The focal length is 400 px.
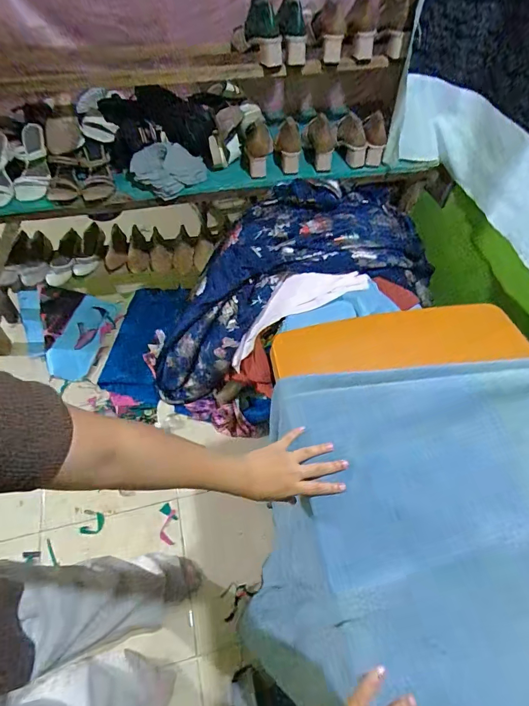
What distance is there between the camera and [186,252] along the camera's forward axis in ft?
4.83

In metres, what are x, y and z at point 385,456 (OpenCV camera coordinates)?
(0.181, 0.155, 0.594)

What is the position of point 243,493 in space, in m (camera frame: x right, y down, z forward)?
(-0.028, 0.184, 0.520)

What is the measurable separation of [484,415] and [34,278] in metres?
1.40

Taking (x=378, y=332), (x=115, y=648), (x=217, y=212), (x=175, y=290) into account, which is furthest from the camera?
(x=217, y=212)

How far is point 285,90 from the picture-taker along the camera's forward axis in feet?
3.86

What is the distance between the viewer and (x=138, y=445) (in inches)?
15.36

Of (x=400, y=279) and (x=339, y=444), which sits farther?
(x=400, y=279)

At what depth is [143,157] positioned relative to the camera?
3.670ft

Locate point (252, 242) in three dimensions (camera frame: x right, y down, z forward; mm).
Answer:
(-35, -315, 1127)

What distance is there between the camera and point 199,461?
0.44 metres

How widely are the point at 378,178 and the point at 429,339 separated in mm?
696

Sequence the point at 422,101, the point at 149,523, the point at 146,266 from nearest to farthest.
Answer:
the point at 422,101 → the point at 149,523 → the point at 146,266

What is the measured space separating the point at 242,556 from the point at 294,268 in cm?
80.7

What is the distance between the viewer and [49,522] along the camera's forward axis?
113.3 cm

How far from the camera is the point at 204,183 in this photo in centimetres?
116.2

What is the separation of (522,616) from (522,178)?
3.124ft

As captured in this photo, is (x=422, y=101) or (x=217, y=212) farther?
(x=217, y=212)

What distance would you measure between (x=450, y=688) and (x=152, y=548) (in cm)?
88.6

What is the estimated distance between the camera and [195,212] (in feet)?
6.02

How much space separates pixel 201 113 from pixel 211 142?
0.305 feet

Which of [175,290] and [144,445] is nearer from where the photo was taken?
[144,445]

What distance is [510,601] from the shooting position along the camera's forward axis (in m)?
0.47
